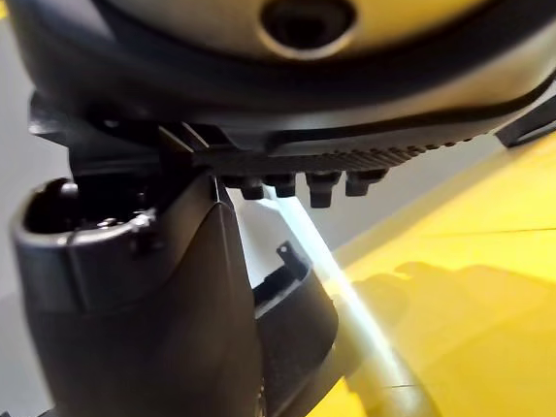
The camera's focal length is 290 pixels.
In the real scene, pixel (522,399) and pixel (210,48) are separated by 13.7 centimeters, point to point.
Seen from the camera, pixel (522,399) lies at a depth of 9.5 centimeters.
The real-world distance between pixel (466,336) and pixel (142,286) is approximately 13.5 centimeters.
